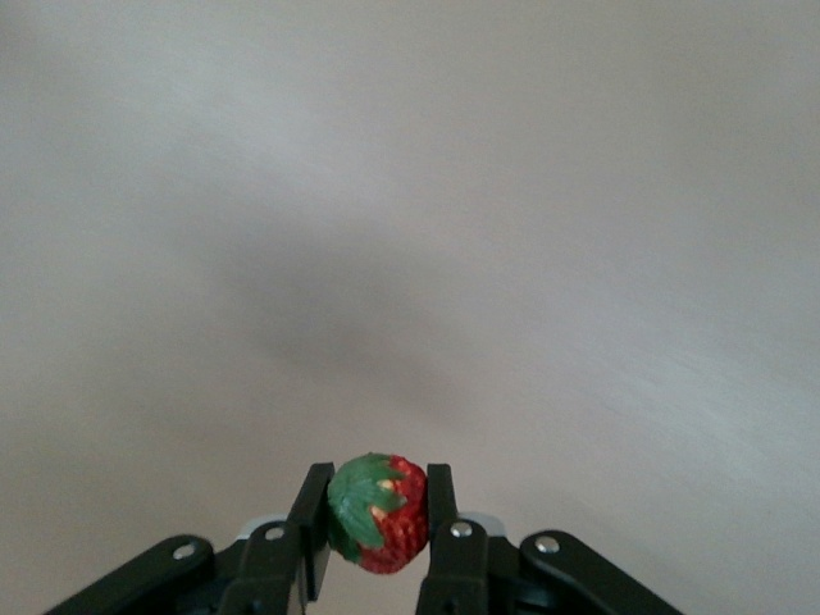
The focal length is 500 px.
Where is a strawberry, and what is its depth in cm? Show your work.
Pixel: (377, 492)
Opposite edges: (377, 454), (377, 573)
Size in pixels = 573 - 454 = 119 px
True size ~ 3.0 cm
Distance = focal length * true size / size in pixels = 500 * 3.0 / 119 = 12.6 cm
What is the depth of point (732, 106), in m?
0.283
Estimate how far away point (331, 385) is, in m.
0.317
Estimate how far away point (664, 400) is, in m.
0.285
